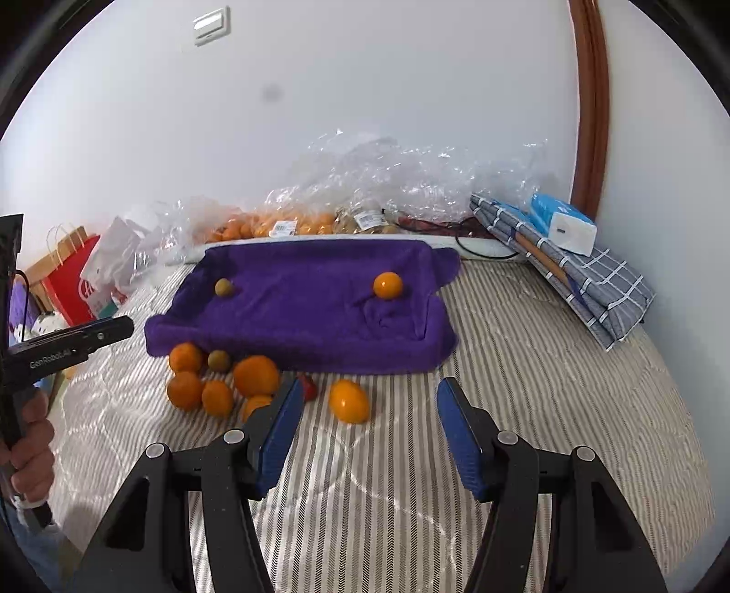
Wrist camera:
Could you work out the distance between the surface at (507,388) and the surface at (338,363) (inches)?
6.3
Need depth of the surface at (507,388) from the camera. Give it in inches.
9.3
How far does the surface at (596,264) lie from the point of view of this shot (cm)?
34.6
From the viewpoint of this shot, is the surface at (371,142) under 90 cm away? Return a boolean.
True
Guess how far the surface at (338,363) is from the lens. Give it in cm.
25.5
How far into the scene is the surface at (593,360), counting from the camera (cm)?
24.4
